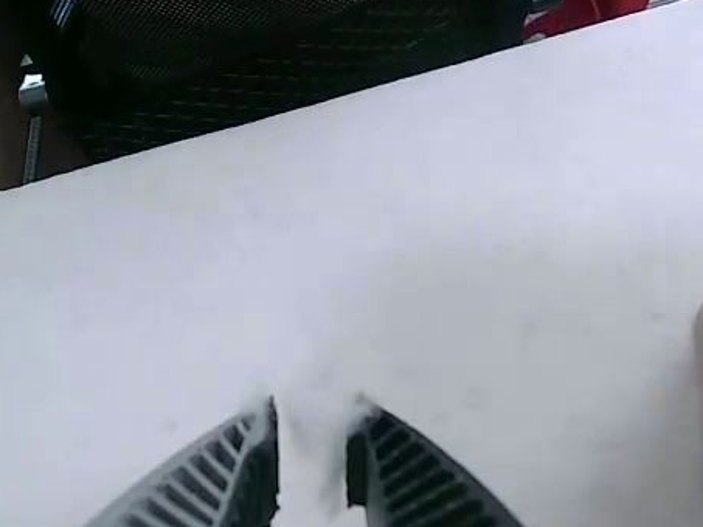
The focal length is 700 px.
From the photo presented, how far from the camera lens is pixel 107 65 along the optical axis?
2.018 ft

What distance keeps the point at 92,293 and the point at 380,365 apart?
14.8cm

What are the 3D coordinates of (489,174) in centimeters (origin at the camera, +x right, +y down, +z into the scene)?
(6.6, -4.3, 34.1)

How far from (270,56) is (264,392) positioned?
411mm

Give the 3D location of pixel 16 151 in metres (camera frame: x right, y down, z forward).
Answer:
(-0.651, -0.218, 1.346)

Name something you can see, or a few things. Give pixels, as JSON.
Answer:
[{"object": "dark mesh chair", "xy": [256, 11]}]

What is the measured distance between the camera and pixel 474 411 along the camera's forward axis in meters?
0.258

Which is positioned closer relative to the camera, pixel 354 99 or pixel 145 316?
pixel 145 316

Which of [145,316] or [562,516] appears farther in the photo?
[145,316]

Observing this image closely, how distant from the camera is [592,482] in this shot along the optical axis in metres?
0.234

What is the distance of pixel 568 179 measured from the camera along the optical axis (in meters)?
0.330

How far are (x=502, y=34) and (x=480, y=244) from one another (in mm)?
403

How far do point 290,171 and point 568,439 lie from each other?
0.196 m

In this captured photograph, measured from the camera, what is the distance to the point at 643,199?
0.315m

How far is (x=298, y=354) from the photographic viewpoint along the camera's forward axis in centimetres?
28.8

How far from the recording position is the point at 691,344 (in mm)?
264

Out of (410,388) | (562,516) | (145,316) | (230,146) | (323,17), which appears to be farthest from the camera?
(323,17)

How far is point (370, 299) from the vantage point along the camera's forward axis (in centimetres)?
30.2
